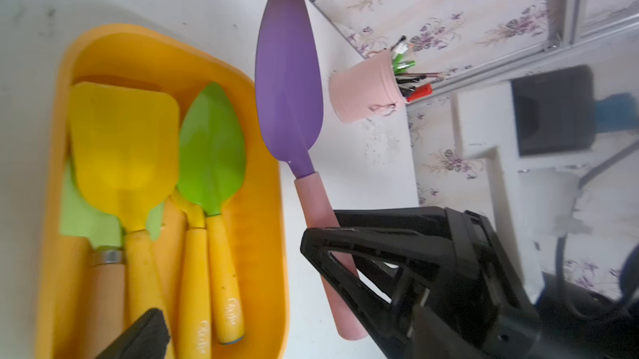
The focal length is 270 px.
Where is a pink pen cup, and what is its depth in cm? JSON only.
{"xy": [363, 89], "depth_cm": 46.1}
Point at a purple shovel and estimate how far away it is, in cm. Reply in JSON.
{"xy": [289, 103], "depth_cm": 16.3}
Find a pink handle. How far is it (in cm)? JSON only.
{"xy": [317, 209], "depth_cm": 16.9}
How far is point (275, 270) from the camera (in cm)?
24.8
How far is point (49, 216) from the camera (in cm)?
13.5
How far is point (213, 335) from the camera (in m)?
0.240
